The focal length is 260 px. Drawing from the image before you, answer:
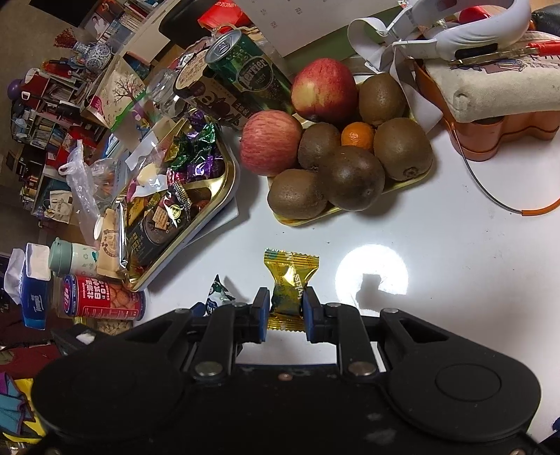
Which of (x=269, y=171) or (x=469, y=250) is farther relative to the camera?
(x=269, y=171)

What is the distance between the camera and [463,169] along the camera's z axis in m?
0.21

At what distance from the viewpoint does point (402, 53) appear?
184 millimetres

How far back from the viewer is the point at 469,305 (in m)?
0.19

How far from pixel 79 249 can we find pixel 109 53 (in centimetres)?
227.8

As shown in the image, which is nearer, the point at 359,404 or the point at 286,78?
the point at 359,404

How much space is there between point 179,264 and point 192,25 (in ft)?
4.57

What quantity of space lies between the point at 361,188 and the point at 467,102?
4.51 inches

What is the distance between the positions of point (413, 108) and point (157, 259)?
373mm

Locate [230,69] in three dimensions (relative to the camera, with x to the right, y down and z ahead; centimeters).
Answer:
(-6.1, -17.3, 24.0)

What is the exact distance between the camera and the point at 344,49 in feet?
0.85

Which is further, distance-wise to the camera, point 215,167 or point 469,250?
point 215,167

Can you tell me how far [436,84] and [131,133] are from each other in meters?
0.53

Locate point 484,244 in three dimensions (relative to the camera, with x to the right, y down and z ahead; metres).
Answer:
(0.184, 0.014, 0.192)

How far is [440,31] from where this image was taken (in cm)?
14.4

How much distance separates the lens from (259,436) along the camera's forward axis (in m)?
0.04

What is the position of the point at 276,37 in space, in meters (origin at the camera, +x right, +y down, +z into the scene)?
(-0.013, -0.222, 0.242)

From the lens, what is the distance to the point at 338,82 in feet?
0.76

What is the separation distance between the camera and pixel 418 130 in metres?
0.20

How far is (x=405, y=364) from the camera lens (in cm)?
5.4

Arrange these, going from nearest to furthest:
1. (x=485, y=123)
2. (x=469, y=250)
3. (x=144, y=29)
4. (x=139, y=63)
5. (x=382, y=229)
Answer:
(x=485, y=123) → (x=469, y=250) → (x=382, y=229) → (x=144, y=29) → (x=139, y=63)

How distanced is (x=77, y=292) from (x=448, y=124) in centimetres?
56.1

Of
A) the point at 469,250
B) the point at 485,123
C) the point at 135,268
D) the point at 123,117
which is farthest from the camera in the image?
the point at 123,117
